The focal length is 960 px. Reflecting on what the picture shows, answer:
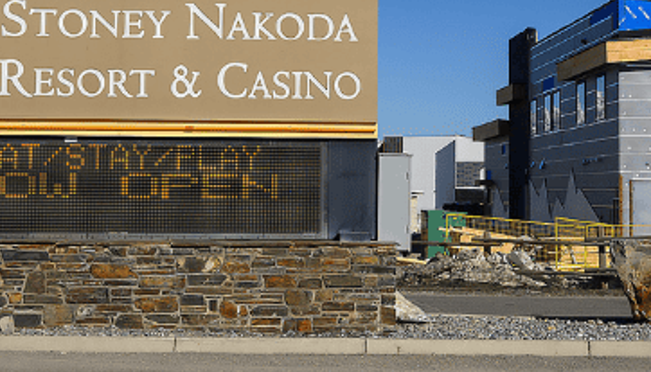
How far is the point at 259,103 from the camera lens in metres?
11.4

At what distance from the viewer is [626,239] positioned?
12944 millimetres

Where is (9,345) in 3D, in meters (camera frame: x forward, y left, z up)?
(10.10, 3.30, -1.67)

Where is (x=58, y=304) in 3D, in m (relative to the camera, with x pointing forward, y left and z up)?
(11.06, 3.06, -1.36)

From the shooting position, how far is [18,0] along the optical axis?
36.7 ft

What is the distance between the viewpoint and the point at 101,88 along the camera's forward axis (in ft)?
36.6

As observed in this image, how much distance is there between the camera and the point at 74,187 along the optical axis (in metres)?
11.1

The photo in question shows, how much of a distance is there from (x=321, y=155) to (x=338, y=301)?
5.65ft

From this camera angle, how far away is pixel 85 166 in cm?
1111

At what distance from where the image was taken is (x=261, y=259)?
11.2m

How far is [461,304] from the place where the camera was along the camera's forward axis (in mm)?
16154

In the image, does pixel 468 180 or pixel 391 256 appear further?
pixel 468 180

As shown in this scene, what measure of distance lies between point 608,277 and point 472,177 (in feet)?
161

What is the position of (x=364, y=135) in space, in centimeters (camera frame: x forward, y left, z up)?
(1144, -46, 61)

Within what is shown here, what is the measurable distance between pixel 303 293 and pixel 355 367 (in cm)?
185

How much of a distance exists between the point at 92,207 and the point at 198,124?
5.08 feet

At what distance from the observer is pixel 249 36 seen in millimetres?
11433

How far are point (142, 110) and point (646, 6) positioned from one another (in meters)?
29.5

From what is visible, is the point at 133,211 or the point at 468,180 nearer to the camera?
the point at 133,211

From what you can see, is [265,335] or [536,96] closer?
[265,335]

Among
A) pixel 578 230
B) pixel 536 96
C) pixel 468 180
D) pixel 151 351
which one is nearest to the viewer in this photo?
pixel 151 351

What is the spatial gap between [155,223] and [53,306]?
148cm

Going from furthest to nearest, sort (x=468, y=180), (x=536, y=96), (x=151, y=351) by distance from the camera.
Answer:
(x=468, y=180), (x=536, y=96), (x=151, y=351)
